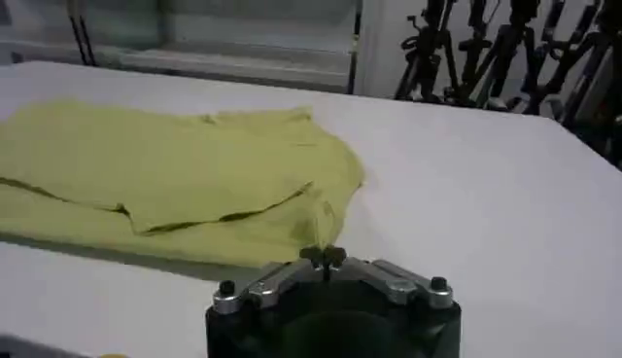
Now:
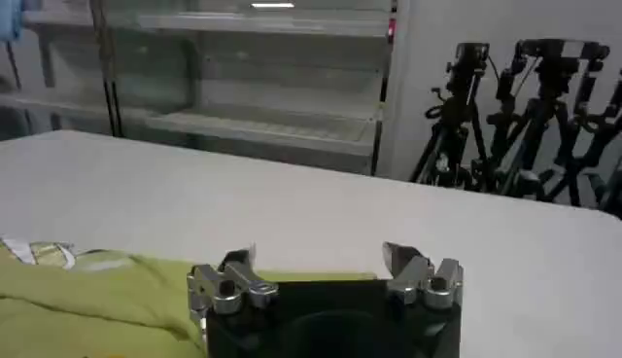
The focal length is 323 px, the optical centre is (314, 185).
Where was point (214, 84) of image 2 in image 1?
[187, 20]
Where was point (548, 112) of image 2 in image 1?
[517, 38]
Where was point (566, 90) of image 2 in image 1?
[535, 16]
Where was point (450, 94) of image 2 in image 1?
[425, 23]
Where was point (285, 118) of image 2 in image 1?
[262, 53]
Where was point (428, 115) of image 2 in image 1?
[404, 46]
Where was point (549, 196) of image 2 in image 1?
hidden
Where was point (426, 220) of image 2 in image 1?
[389, 125]
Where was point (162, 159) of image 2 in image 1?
[144, 84]
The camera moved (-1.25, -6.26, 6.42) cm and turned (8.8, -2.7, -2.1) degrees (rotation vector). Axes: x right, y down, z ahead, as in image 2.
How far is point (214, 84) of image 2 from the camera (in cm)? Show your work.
In image 1: (187, 20)
Lens distortion: small
Without the rotation = (187, 20) rotated by (-8.8, 2.7, 2.1) degrees = (216, 77)
Parallax in y = 77 - 84 = -7 px, too small to triangulate
Depth by eye: about 151.4 cm
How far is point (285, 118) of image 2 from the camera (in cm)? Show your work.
In image 1: (262, 53)
Lens distortion: small
Without the rotation = (262, 53) rotated by (-8.8, 2.7, 2.1) degrees = (283, 107)
Parallax in y = 107 - 118 = -11 px
Pixels from centre = 107 - 185 = -78 px
Depth = (focal length * move down - pixels from centre * move ahead) / parallax = (323 * (-6.26) - (-78) * 6.42) / (-11) = (-2021.98 - (-500.76)) / (-11) = -1521.22 / (-11) = 138.3 cm
